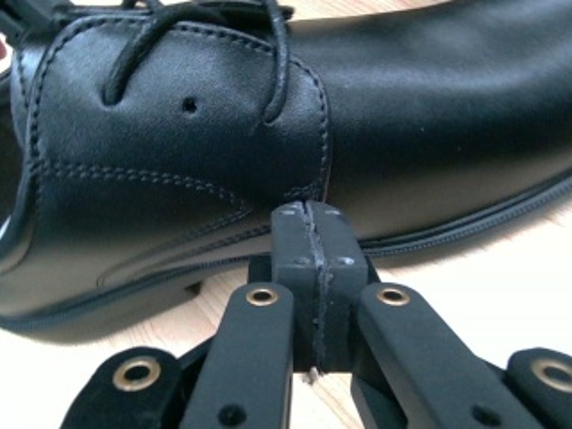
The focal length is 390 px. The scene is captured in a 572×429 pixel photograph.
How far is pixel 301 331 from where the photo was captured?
0.262 ft

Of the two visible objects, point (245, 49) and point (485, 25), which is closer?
point (245, 49)

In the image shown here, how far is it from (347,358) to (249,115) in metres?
0.062

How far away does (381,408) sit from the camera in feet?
0.225

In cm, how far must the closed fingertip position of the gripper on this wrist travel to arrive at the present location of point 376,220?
3.1

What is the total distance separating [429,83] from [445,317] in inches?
3.12

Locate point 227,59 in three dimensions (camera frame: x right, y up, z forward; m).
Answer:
(-0.014, 0.038, 0.096)

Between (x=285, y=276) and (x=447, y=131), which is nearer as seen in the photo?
(x=285, y=276)

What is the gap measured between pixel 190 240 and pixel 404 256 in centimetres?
7.8

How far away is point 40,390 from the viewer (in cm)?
17.3

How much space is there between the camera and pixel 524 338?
0.128 meters

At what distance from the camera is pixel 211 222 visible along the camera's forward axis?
11.2cm

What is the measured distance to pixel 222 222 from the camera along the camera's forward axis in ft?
0.364

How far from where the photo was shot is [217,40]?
0.095 metres

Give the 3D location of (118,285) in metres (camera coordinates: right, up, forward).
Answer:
(-0.058, -0.025, 0.133)

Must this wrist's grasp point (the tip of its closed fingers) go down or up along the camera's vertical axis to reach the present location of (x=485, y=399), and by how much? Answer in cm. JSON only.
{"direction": "down", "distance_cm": 1.7}

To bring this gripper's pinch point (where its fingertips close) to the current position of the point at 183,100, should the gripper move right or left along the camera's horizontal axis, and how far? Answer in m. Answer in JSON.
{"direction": "left", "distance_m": 0.030}

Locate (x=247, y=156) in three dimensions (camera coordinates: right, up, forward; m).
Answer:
(-0.010, 0.016, 0.105)

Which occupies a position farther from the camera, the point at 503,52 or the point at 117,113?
the point at 503,52

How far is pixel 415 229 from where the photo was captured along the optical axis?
0.460ft

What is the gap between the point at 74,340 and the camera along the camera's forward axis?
0.555 feet

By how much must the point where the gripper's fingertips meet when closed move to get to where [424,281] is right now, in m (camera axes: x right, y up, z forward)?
(0.044, -0.018, 0.028)

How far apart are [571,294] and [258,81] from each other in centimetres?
12.1

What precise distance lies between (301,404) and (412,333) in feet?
0.304

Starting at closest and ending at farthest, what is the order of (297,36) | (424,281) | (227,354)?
1. (227,354)
2. (297,36)
3. (424,281)

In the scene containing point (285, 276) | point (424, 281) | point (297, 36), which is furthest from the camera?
point (424, 281)
